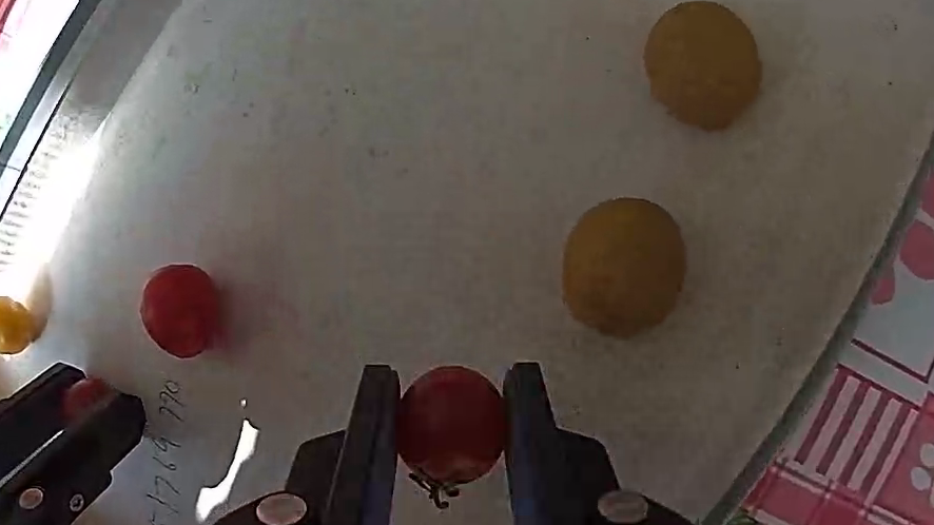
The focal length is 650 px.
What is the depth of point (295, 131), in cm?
16.9
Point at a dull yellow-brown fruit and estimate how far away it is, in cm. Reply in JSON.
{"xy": [623, 257], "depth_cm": 11.8}
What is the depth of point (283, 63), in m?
0.17
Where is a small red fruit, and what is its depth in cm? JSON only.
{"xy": [453, 419], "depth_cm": 11.5}
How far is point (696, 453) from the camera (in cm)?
12.8
